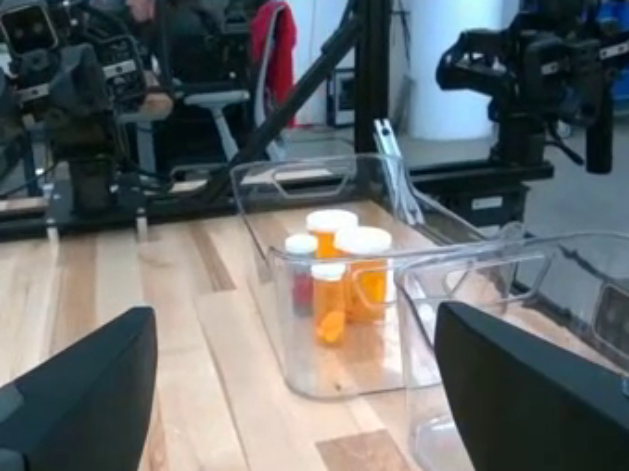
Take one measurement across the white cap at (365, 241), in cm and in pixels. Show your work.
Real size ~ 4.5 cm
Endpoints: (334, 241), (392, 241)
Apparent size = 392 - 334 = 58 px
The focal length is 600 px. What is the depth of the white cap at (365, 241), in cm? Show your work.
Depth = focal length * real size / apparent size = 600 * 4.5 / 58 = 46.6 cm
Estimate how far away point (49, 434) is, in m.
0.06
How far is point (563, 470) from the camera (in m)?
0.07
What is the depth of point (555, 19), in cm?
74.7
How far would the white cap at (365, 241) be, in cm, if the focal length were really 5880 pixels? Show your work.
Depth = focal length * real size / apparent size = 5880 * 4.5 / 58 = 456.2 cm
